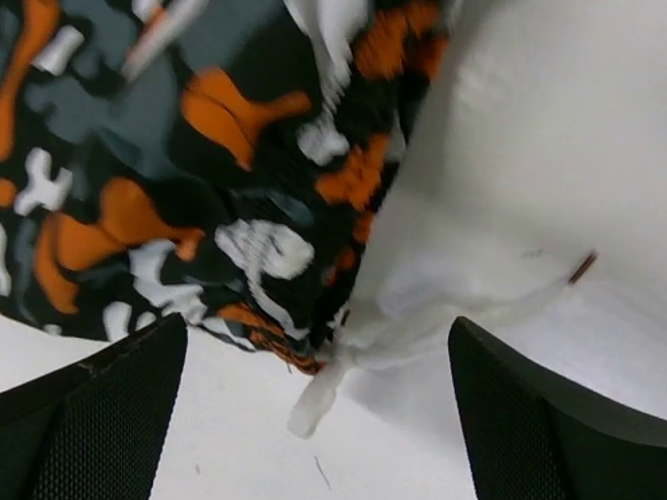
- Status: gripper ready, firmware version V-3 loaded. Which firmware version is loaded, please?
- The loaded firmware version is V-3.
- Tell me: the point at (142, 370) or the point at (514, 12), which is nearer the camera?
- the point at (142, 370)
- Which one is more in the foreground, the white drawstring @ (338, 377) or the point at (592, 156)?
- the point at (592, 156)
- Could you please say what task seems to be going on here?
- The gripper seems to be getting ready to handle a patterned piece of clothing lying on a pale surface.
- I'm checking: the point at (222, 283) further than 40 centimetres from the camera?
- no
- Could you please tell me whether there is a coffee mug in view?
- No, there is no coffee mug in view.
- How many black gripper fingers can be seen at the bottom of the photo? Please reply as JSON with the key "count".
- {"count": 2}
